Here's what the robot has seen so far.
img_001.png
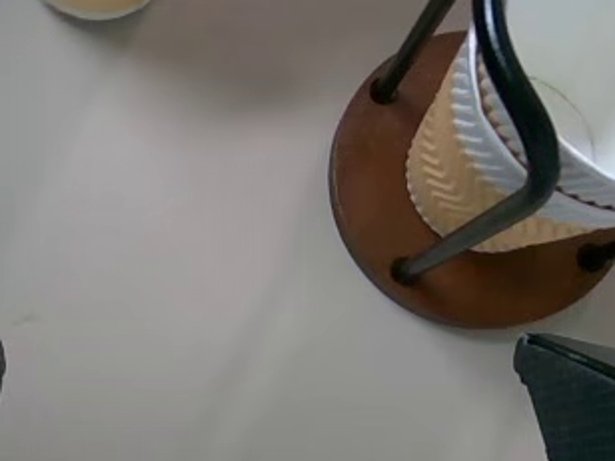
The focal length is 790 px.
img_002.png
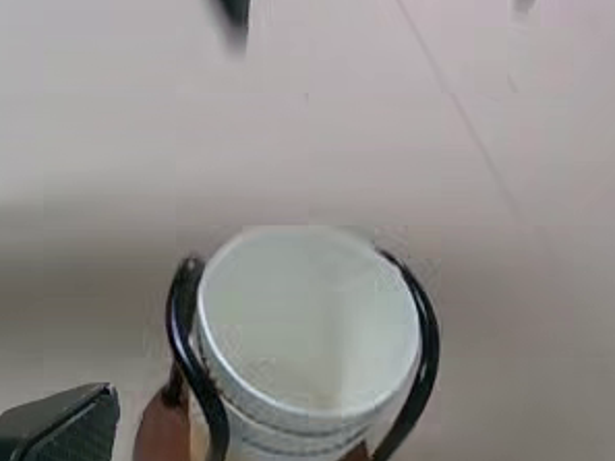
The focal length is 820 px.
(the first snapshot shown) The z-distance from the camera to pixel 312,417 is 26.7 centimetres.
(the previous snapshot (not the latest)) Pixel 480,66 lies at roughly 19.7 centimetres from the camera.
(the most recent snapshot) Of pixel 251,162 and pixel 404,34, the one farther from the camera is pixel 404,34.
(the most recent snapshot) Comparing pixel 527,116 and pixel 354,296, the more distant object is pixel 527,116.
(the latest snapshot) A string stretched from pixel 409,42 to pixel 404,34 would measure 0.8 centimetres.
